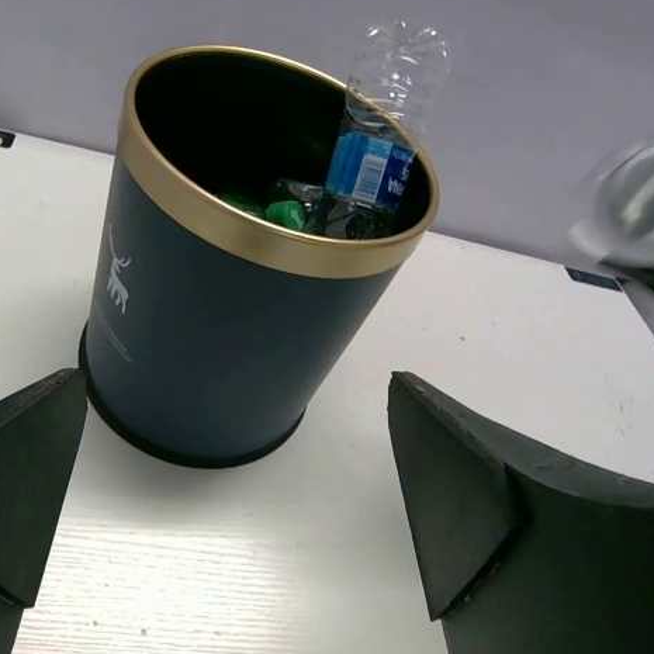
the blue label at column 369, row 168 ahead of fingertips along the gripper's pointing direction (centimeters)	24.3
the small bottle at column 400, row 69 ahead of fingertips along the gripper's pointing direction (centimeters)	29.3
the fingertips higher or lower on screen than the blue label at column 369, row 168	lower
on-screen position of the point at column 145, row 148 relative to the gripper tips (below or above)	above
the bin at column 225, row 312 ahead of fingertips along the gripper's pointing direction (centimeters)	13.8
